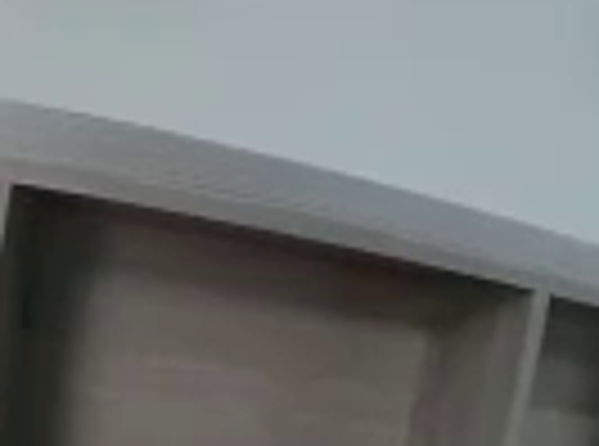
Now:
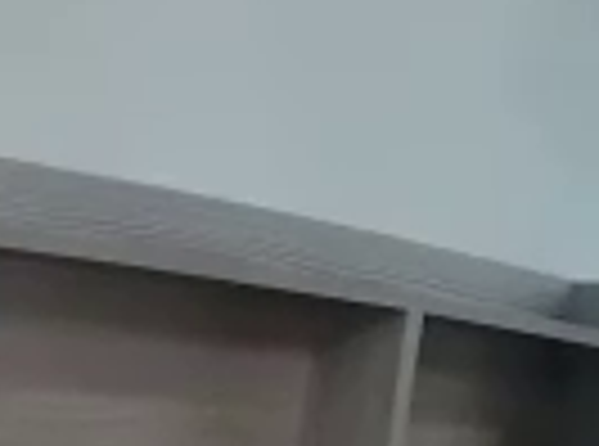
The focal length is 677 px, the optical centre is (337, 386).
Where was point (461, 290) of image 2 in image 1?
[584, 275]
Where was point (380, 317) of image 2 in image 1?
[506, 297]
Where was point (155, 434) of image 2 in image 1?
[273, 403]
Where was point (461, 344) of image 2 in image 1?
[581, 330]
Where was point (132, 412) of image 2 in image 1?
[253, 379]
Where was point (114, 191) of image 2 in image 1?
[247, 162]
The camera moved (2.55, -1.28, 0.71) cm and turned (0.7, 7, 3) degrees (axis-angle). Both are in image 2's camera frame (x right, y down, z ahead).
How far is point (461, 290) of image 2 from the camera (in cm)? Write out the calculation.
In image 1: (584, 275)
Lens distortion: too large to triangulate
Depth by eye ≈ 57.0 cm
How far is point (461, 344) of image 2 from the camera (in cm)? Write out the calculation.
In image 1: (581, 330)
Lens distortion: too large to triangulate
Depth by eye ≈ 59.0 cm
